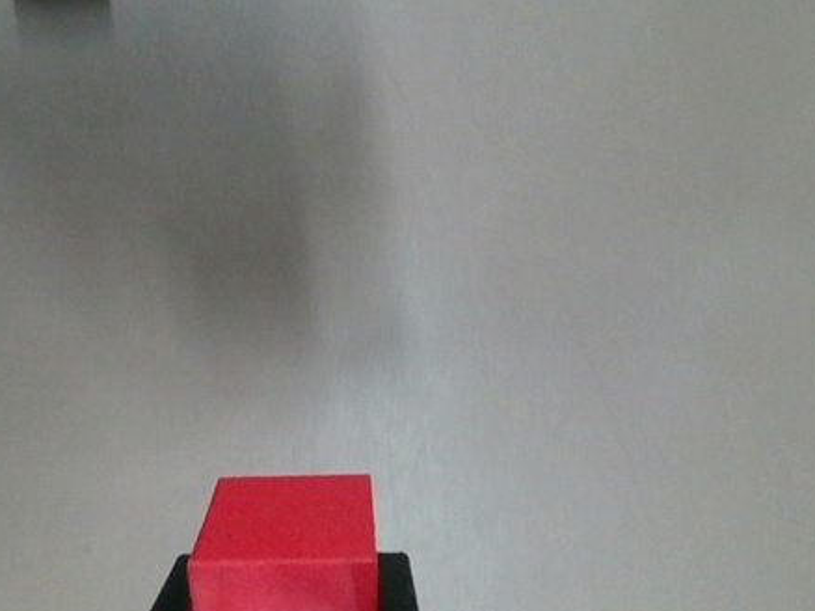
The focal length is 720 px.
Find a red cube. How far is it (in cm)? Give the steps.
Pixel: (285, 589)
Endpoints: (190, 599), (377, 595)
Size in the image = sqrt((377 - 190)^2 + (599 - 595)^2) = 187 px
Real size: about 3.3 cm
Depth = focal length * real size / size in the image = 720 * 3.3 / 187 = 12.7 cm
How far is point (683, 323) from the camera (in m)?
0.28
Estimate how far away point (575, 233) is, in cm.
27.7
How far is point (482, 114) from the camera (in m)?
0.27
